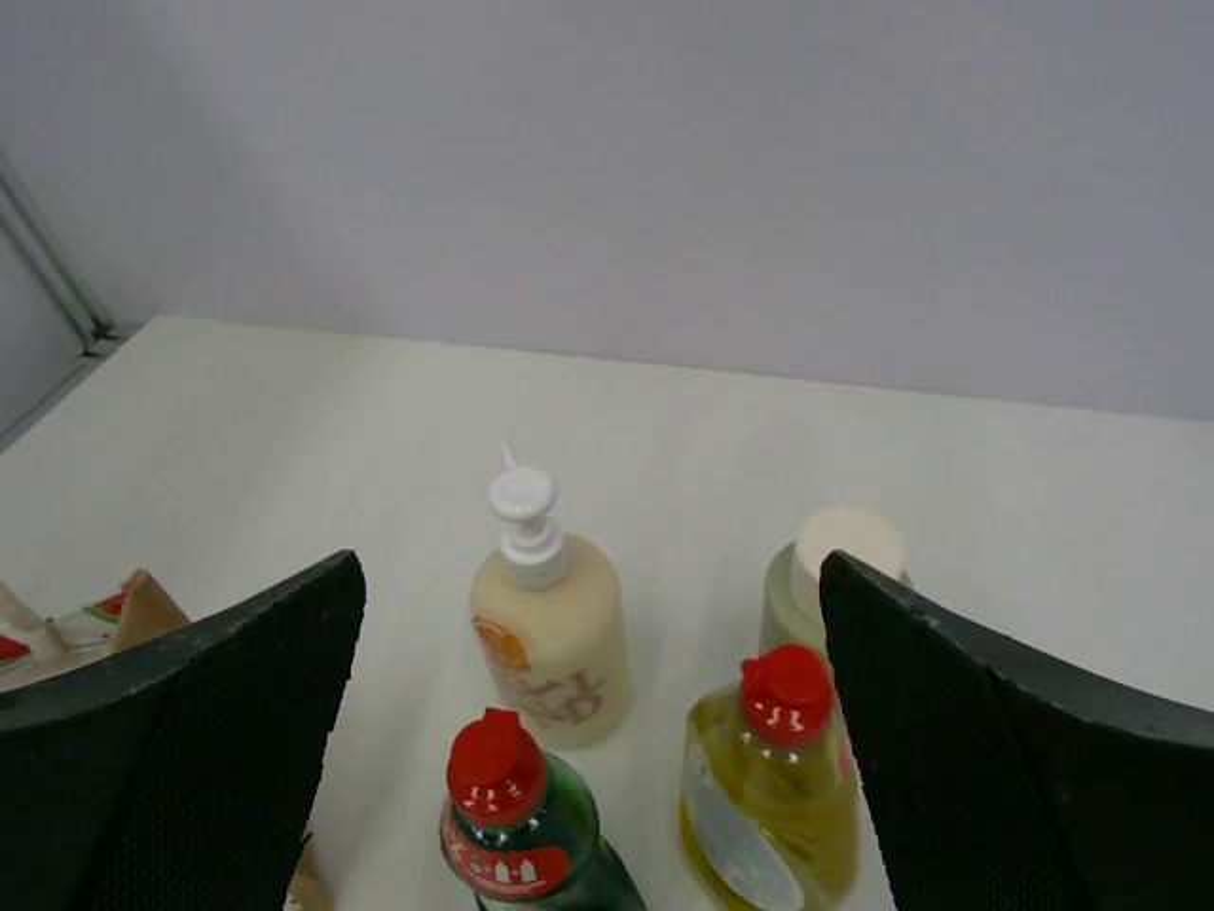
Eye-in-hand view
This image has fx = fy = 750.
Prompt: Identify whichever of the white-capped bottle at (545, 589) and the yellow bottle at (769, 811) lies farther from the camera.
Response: The white-capped bottle.

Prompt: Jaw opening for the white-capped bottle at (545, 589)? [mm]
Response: 73 millimetres.

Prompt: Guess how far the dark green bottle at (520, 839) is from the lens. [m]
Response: 0.231 metres.

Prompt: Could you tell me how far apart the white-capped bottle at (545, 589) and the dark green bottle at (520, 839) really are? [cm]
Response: 13.3 centimetres.

